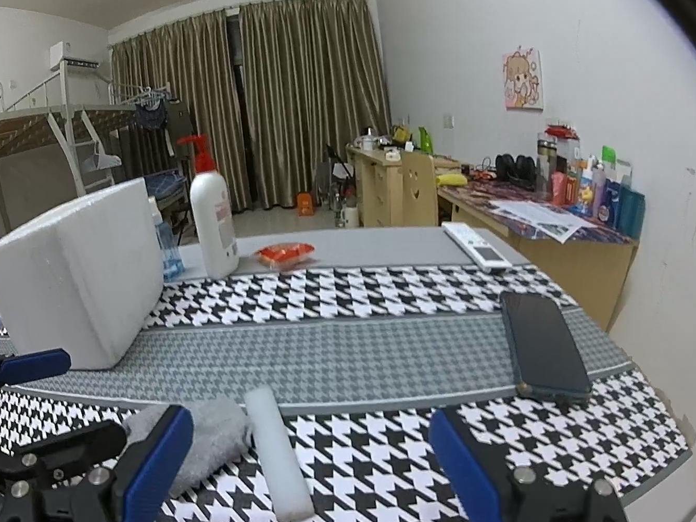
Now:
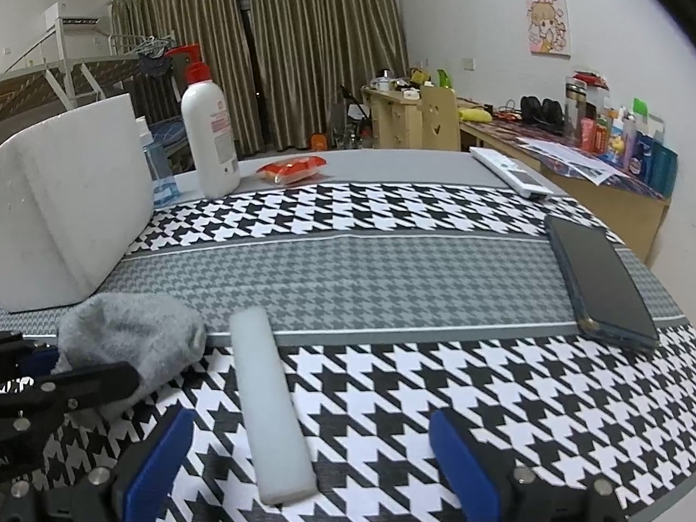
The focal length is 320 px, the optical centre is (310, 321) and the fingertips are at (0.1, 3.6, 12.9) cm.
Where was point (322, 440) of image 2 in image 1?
[316, 480]
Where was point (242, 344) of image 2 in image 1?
[255, 414]
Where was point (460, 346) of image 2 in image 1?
[416, 412]
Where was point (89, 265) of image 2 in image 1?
[116, 339]
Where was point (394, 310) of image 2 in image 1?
[367, 387]
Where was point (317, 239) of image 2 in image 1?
[307, 326]
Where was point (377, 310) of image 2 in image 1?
[354, 387]
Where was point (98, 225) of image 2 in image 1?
[122, 303]
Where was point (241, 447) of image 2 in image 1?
[259, 486]
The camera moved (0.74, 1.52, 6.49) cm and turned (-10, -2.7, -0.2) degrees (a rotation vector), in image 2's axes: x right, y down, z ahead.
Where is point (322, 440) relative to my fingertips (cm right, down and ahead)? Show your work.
Match in image 1: (316, 480)
Lens distortion: too large to triangulate
Estimated depth ≈ 12.9 cm
Right of the camera ≈ 0.5 cm
Down from the camera ≈ 5.0 cm
From the fingertips = (right, down, depth) - fingertips = (0.5, 5.0, 12.9) - (0.1, 3.6, 12.9) = (0.4, 1.4, 0.0) cm
Is that point where the fingertips would close? maybe
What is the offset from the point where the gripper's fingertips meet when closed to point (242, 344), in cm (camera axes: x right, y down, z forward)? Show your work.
Match in image 1: (255, 414)
Lens distortion: small
Without the rotation = (255, 414) rotated by (10, 2.7, 0.2) degrees = (272, 355)
Disparity in x = 272 - 242 = 30 px
Pixels from centre = 272 - 310 = -38 px
Depth = (focal length * move right - pixels from centre * move ahead) / disparity = (320 * 0.74 - (-38) * 6.49) / 30 = (236.8 - (-246.62)) / 30 = 483.42 / 30 = 16.1 cm
Right of the camera = (x - centre x) * depth / focal length = (242 - 310) * 16.1 / 320 = -3.4 cm
Down from the camera = (y - centre y) * depth / focal length = (344 - 321) * 16.1 / 320 = 1.2 cm
From the fingertips = (right, down, depth) - fingertips = (-3.4, 1.2, 16.1) - (0.1, 3.6, 12.9) = (-3.5, -2.4, 3.2) cm
Is that point where the fingertips would close? no
